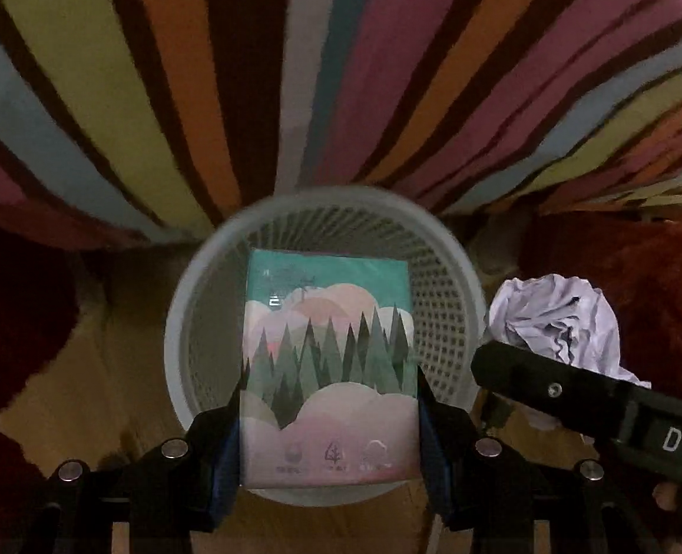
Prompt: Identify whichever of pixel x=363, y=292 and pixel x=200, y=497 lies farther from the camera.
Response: pixel x=363, y=292

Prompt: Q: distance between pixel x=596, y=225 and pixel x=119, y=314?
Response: 57.9 cm

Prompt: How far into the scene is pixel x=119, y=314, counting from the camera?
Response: 41.0 cm

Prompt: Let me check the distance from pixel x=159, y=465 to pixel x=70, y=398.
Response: 48.2 cm

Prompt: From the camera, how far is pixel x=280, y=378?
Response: 9.0 cm

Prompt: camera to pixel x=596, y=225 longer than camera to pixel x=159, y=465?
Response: yes

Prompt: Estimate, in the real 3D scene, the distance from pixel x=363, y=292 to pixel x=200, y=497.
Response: 7.1 cm

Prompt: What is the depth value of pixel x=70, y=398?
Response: 38.3 cm

